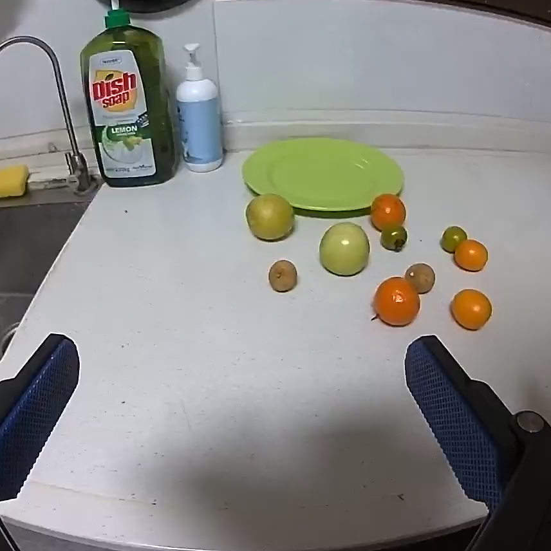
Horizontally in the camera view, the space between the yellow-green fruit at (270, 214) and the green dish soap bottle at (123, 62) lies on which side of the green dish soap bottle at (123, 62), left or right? Right.
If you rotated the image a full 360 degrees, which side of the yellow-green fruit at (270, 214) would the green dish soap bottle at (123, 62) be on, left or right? Left.
